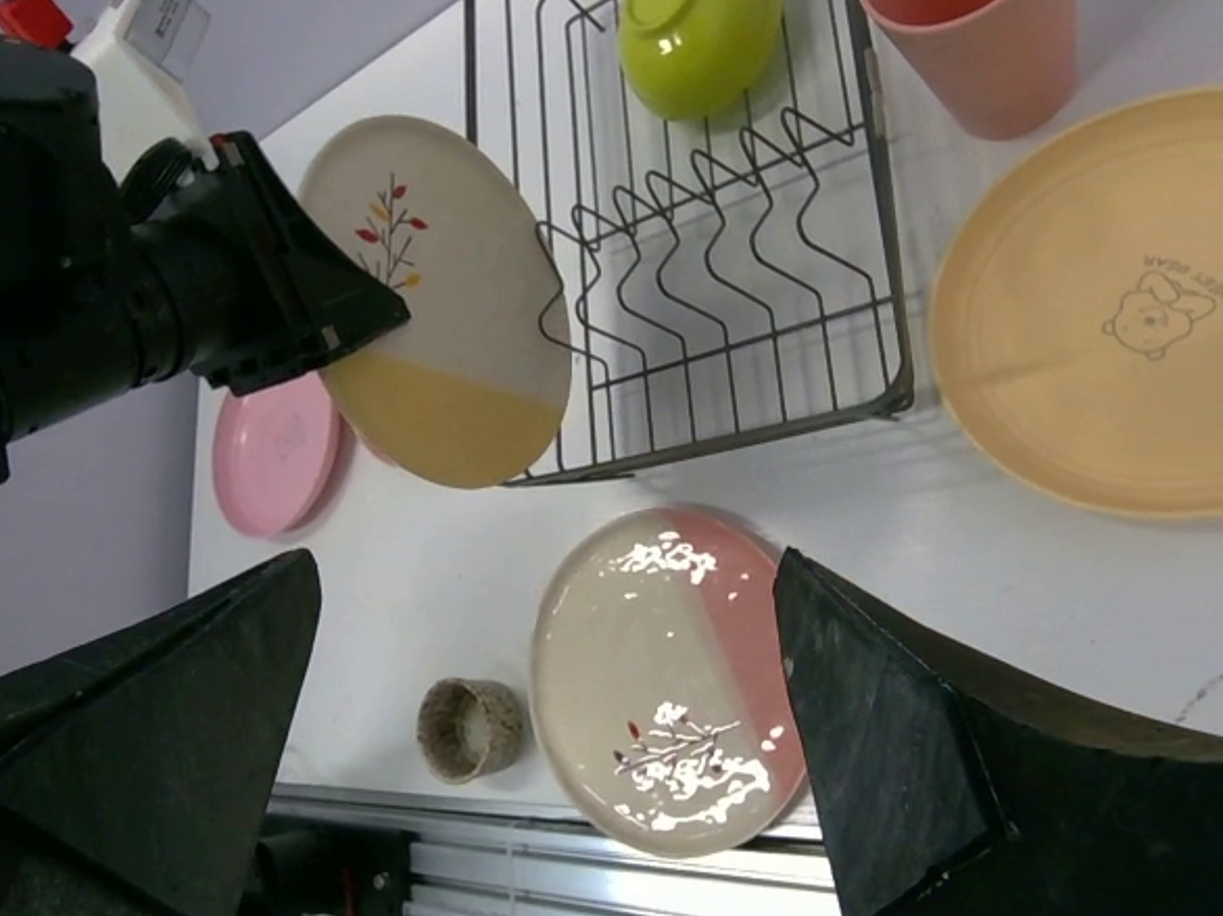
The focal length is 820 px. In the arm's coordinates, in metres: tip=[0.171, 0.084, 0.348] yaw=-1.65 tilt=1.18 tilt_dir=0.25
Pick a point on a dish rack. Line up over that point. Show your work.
Dish rack: pixel (725, 249)
Going straight down, the gripper lands at: (980, 610)
Gap right in the picture ≈ -0.132 m
Gap up in the picture ≈ 0.233 m
Picture right, in the arm's axes = (cos(yaw), sin(yaw)) = (cos(-1.65), sin(-1.65)) = (-0.079, -0.997)
Picture up, in the arm's axes = (-sin(yaw), cos(yaw)) = (0.997, -0.079)
Move = gap right · picture right + gap up · picture up = -0.132 · (-0.079, -0.997) + 0.233 · (0.997, -0.079) = (0.243, 0.113) m
New position = tip + move = (0.171, 0.084) + (0.243, 0.113) = (0.414, 0.197) m
Distance to move = √(0.243² + 0.113²) = 0.268 m
Already lined up (within 0.02 m)? 0.268 ≥ 0.02, so no
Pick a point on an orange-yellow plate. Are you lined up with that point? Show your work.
Orange-yellow plate: pixel (1077, 316)
Going straight down, the gripper lands at: (980, 610)
Gap right in the picture ≈ 0.058 m
Gap up in the picture ≈ 0.143 m
Picture right, in the arm's axes = (cos(yaw), sin(yaw)) = (cos(-1.65), sin(-1.65)) = (-0.079, -0.997)
Picture up, in the arm's axes = (-sin(yaw), cos(yaw)) = (0.997, -0.079)
Move = gap right · picture right + gap up · picture up = 0.058 · (-0.079, -0.997) + 0.143 · (0.997, -0.079) = (0.138, -0.069) m
New position = tip + move = (0.171, 0.084) + (0.138, -0.069) = (0.309, 0.015) m
Distance to move = √(0.138² + (-0.069)²) = 0.154 m
Lined up (within 0.02 m)? 0.154 ≥ 0.02, so no
